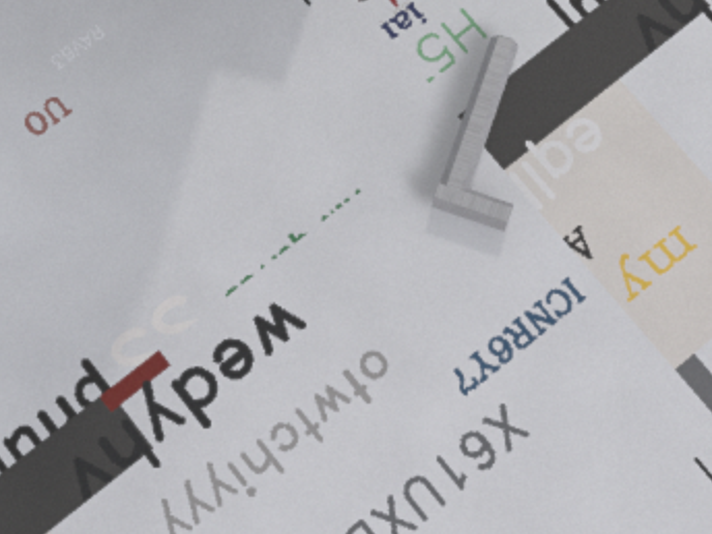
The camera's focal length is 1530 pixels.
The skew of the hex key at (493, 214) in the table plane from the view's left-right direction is 71 degrees.
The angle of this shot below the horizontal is 79 degrees.
